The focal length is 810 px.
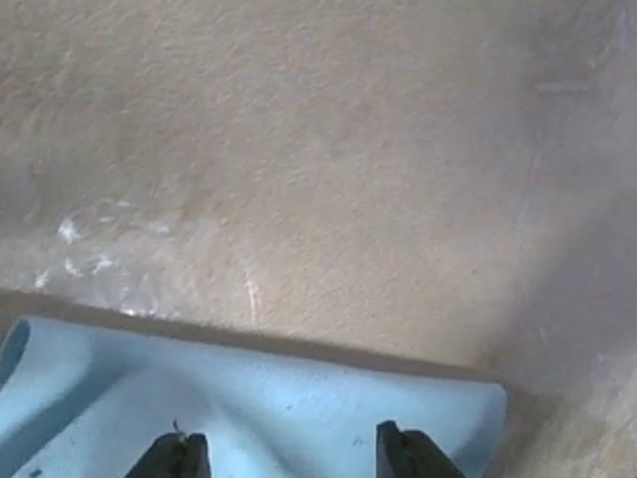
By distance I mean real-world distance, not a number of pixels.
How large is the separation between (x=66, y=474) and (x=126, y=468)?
0.011m

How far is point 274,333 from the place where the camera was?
14.9cm

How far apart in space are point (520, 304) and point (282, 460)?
0.083 meters

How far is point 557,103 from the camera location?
196 mm

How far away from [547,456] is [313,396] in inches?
4.64

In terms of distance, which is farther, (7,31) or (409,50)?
(409,50)

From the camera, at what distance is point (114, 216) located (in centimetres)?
11.8

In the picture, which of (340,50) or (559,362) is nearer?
(340,50)

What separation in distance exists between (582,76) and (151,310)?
0.130 m

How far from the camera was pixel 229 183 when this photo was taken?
0.131 meters

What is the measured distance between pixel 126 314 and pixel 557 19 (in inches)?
4.83

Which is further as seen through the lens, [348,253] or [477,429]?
[477,429]

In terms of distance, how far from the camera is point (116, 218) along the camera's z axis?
0.387 ft

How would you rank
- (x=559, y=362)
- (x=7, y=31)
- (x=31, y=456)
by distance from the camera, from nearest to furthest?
1. (x=7, y=31)
2. (x=31, y=456)
3. (x=559, y=362)

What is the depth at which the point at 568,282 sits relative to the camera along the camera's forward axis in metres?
0.226

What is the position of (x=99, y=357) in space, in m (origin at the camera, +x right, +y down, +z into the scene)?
(-0.034, 0.018, 0.123)

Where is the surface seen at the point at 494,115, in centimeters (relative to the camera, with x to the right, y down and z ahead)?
(3.9, -2.8, 17.9)

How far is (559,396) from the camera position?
243 millimetres

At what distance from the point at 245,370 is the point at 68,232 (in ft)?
0.151

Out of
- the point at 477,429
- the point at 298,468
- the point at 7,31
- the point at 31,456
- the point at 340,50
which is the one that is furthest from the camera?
the point at 477,429

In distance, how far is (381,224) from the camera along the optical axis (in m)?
0.162

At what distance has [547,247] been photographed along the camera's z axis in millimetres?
213

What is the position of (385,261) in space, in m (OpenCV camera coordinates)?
(0.013, 0.004, 0.166)
